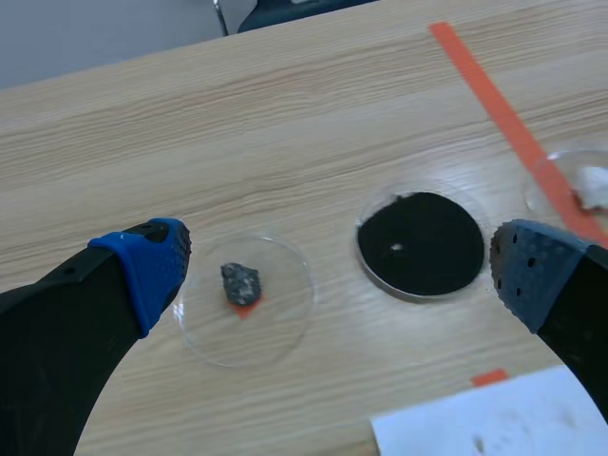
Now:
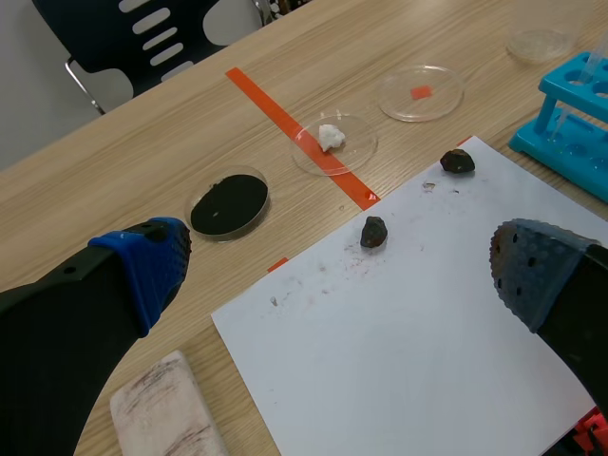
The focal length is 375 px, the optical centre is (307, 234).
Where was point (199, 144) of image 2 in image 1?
[380, 123]
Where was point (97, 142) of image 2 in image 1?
[233, 68]
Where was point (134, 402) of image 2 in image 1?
out of view
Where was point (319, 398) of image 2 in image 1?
out of view
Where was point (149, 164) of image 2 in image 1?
[302, 127]
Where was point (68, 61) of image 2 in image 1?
out of view
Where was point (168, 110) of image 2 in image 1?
[339, 54]
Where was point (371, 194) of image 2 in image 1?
out of view
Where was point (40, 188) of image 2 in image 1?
[148, 108]
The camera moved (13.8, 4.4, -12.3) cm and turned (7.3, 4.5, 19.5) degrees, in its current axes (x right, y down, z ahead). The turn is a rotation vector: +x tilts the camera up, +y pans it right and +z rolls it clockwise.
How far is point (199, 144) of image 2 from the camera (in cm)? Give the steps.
Same point in image 1: (380, 123)
Lens distortion: small
Without the rotation = (380, 123) rotated by (-7.3, -4.5, -19.5) degrees = (317, 161)
Disparity in x = 317 - 199 = 118 px
Pixels from centre = 317 - 307 = 10 px
Depth = (focal length * move right - pixels from centre * move ahead) / disparity = (375 * 13.8 - 10 * (-12.3)) / 118 = (5175 - (-123)) / 118 = 5298 / 118 = 44.9 cm
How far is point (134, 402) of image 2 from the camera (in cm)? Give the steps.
Same point in image 1: out of view, so can't triangulate
Depth by eye ≈ 27.7 cm
